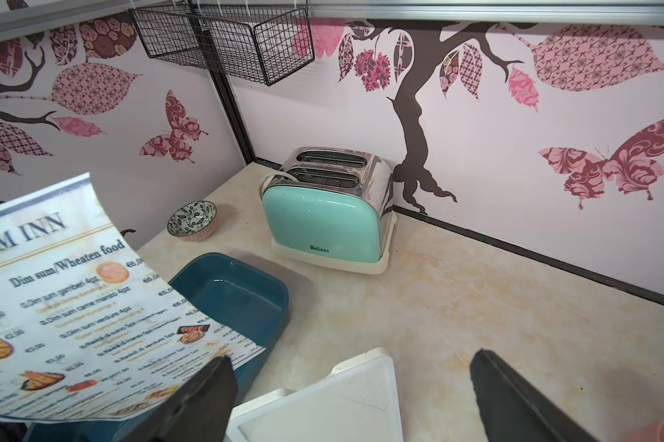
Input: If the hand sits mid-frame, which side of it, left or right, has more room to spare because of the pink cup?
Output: left
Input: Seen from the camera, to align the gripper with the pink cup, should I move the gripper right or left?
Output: right
